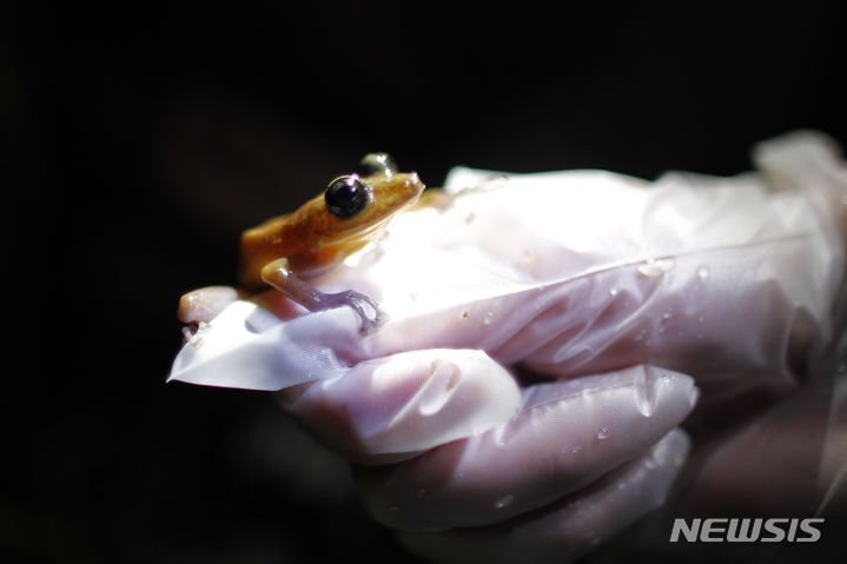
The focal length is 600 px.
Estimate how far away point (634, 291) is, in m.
0.117
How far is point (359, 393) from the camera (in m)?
0.104
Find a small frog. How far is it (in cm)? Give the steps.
Location: (317, 243)
Edges: (187, 323), (416, 177)
Apparent span = sqrt((416 - 187)**2 + (323 - 177)**2) = 272 px
Real span ~ 5.3 cm
Depth = focal length * real span / apparent span = 600 * 5.3 / 272 = 11.7 cm
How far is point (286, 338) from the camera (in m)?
0.104
